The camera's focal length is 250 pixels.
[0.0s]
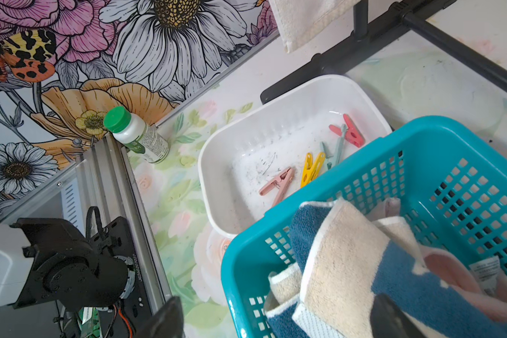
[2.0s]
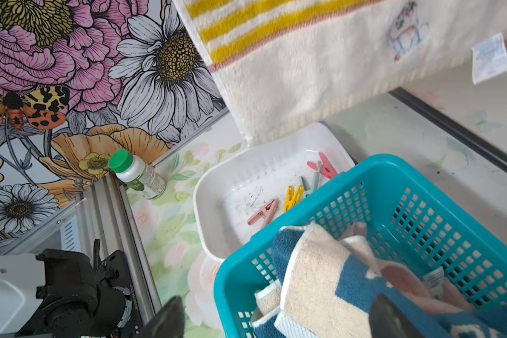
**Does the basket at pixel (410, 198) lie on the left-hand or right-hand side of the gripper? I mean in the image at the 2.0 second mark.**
right

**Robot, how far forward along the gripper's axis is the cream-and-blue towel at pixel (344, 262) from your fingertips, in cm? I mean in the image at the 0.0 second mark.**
8.2 centimetres

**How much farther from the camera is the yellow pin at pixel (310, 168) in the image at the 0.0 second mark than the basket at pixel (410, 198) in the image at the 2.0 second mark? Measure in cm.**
6.9 centimetres

